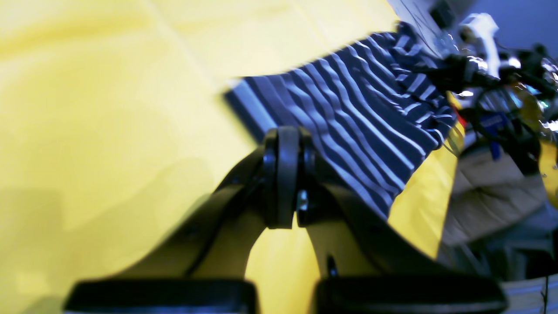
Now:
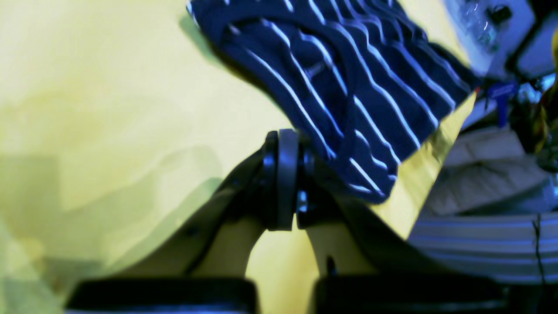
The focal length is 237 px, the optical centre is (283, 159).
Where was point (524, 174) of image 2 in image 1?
[525, 197]
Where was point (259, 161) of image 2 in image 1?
on the gripper
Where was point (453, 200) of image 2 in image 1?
[460, 229]
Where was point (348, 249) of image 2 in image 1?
on the gripper
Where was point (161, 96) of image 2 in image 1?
[115, 221]
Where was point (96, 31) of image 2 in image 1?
[38, 160]
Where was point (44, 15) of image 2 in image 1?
out of view
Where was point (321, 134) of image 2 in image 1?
hidden
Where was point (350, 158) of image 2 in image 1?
hidden
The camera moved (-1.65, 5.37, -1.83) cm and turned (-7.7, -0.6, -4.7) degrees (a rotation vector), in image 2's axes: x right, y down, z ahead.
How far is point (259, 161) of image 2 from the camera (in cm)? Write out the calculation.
Same point in image 1: it moves with the camera, so can't triangulate
Estimated depth: about 9.8 cm
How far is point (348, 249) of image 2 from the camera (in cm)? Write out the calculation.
Same point in image 1: it moves with the camera, so can't triangulate
Estimated depth: about 6.7 cm
